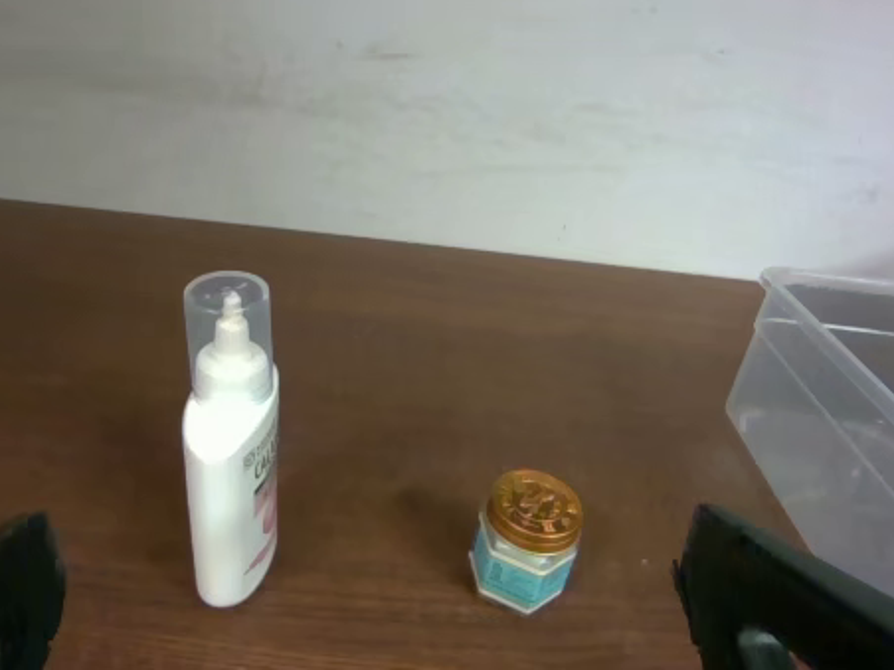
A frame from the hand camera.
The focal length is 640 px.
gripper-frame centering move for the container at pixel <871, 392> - Right: 23 centimeters / down: 9 centimeters
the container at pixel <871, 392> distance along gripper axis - 18 centimeters
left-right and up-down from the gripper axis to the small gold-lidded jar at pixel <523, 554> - Right: 6 centimeters / down: 13 centimeters
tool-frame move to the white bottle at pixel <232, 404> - Left: 5 centimeters / down: 6 centimeters / forward: 12 centimeters
